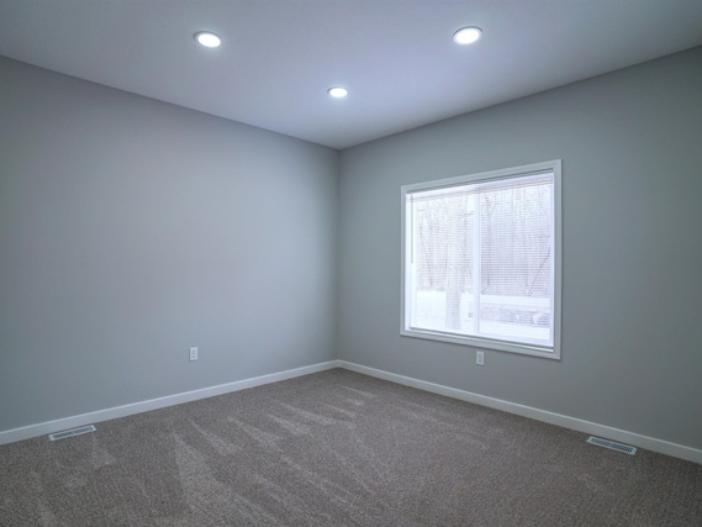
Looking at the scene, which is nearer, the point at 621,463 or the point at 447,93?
the point at 621,463

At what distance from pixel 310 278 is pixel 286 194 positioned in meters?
0.99

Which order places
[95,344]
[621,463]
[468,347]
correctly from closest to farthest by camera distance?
[621,463]
[95,344]
[468,347]

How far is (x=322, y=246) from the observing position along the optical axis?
5028 mm

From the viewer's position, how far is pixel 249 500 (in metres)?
2.24

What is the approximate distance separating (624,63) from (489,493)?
9.80 feet

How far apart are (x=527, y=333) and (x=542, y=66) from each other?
6.85 ft

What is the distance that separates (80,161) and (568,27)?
3.49 m

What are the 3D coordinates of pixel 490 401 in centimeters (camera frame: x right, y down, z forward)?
(123, 122, 378)

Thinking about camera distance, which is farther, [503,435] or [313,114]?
[313,114]

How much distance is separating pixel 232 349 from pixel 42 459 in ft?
5.77

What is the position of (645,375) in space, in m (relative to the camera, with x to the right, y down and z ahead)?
(2.04, 0.78, 3.00)

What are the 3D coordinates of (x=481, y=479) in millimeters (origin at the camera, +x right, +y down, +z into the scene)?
(769, 1273, 2522)

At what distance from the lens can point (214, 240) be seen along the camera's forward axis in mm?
4015

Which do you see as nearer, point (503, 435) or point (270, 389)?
point (503, 435)

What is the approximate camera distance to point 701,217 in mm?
2787

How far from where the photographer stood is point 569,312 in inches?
132

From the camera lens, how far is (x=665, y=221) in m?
2.92

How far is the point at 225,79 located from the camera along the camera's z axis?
10.6 feet

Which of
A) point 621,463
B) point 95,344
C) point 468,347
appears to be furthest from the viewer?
point 468,347

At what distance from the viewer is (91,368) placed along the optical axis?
3262 mm

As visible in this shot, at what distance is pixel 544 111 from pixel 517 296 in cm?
154

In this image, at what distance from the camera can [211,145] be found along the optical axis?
3999 mm
